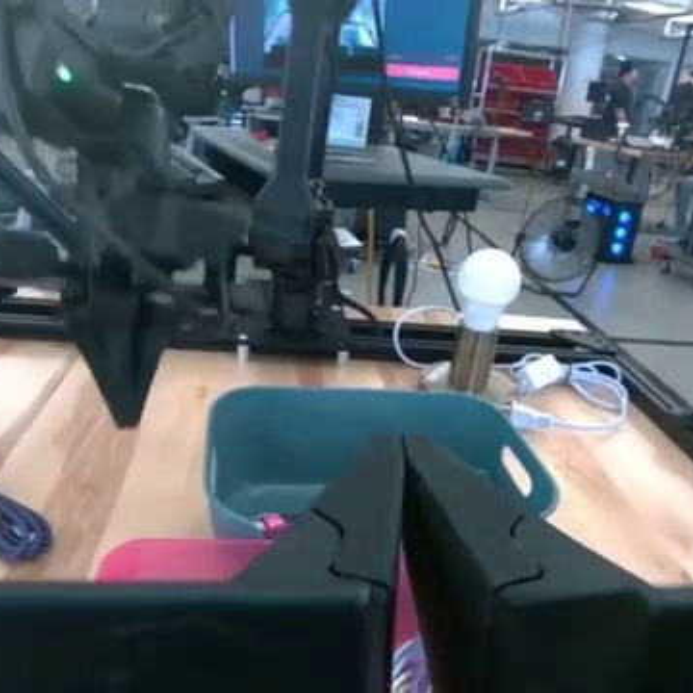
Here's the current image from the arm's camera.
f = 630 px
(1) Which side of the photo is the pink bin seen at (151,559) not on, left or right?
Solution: Right
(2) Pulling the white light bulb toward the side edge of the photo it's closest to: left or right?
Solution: Right
